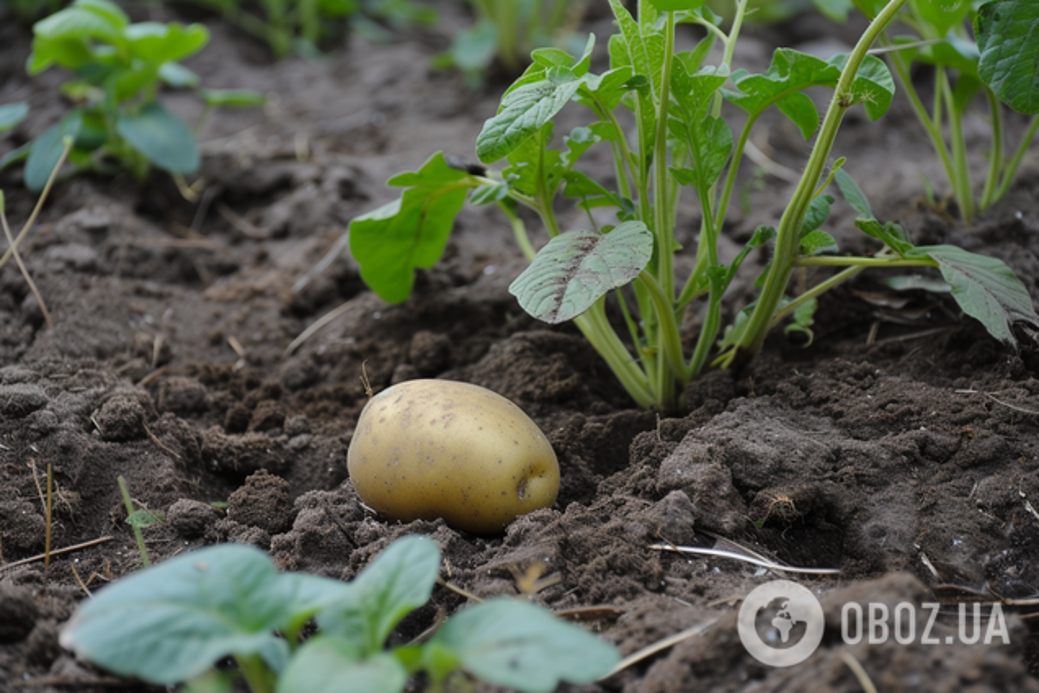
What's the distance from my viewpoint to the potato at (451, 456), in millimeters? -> The camera is 452mm from the potato at (451, 456).
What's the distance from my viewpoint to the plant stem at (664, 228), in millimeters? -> The camera is 494mm from the plant stem at (664, 228).
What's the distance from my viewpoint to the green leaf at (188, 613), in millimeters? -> The camera is 324mm from the green leaf at (188, 613).
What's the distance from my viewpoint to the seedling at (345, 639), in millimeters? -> The camera is 338mm from the seedling at (345, 639).
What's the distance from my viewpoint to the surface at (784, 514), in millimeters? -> The camera is 443mm from the surface at (784, 514).
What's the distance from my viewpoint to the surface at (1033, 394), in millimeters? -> The camera is 476mm from the surface at (1033, 394).
